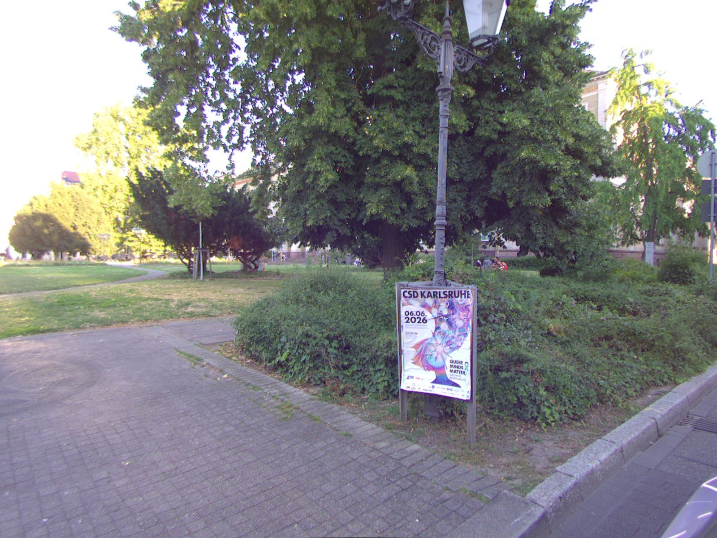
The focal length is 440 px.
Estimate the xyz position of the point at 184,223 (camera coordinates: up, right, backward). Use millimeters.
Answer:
(1955, -7722, -19716)

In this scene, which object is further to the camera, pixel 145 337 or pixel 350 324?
pixel 145 337

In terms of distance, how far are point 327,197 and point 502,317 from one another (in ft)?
23.7

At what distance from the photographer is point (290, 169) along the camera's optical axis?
567 inches

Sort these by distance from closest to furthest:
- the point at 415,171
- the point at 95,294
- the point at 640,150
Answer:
the point at 415,171, the point at 95,294, the point at 640,150

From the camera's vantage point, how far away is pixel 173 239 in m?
20.6

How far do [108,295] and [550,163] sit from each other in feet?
37.6

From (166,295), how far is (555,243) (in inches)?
411

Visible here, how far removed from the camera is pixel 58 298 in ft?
37.6

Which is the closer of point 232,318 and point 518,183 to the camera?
point 232,318

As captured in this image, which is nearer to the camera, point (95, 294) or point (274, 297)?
point (274, 297)

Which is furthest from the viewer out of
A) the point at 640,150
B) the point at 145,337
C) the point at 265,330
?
the point at 640,150

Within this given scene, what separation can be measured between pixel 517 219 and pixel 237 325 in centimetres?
808

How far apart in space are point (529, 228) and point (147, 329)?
8874 mm

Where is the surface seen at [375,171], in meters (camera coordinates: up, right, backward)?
(2.37, 0.42, -11.17)

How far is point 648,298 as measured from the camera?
8213mm

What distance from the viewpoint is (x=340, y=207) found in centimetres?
1221

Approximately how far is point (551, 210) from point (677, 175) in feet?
86.8

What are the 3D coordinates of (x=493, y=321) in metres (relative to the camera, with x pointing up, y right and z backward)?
(-0.64, 1.71, -5.63)

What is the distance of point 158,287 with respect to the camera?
14.3m

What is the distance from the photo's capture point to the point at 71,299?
11.3 metres

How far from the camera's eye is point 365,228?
15.8m

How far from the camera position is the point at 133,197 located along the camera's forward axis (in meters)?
20.9
